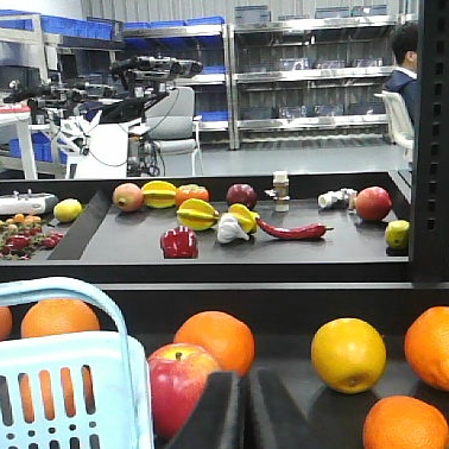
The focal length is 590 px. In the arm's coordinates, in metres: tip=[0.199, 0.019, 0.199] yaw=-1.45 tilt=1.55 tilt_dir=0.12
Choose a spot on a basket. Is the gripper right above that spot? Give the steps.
Basket: pixel (40, 393)
Spot straight below the gripper: below the image
Offset right in the image ≈ -0.156 m
Offset up in the image ≈ 0.311 m
Image right, in the arm's axes = (cos(yaw), sin(yaw)) = (cos(-1.45), sin(-1.45)) = (0.121, -0.993)
Image up, in the arm's axes = (-sin(yaw), cos(yaw)) = (0.993, 0.121)
Move = offset right × image right + offset up × image up = -0.156 × (0.121, -0.993) + 0.311 × (0.993, 0.121) = (0.290, 0.193) m
Goal = tip + move = (0.199, 0.019) + (0.290, 0.193) = (0.489, 0.212) m
Length of the move = √(0.290² + 0.193²) = 0.348 m
Lined up (within 0.02 m)? 0.348 ≥ 0.02, so no
